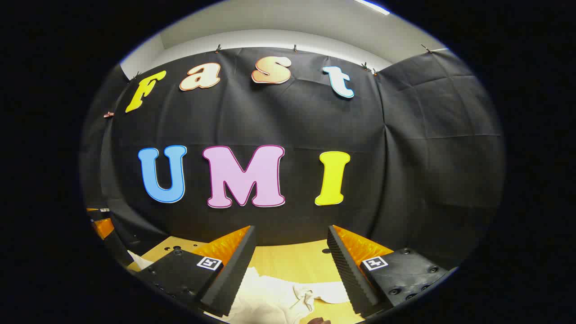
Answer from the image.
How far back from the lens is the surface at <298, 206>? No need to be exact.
Its depth is about 28 in.

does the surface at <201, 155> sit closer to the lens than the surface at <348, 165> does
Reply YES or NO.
YES

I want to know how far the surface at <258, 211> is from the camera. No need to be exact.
26 in, roughly.

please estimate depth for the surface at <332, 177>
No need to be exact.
It's about 28 in away.

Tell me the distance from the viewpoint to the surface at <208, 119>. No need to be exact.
Estimated at 25 in.

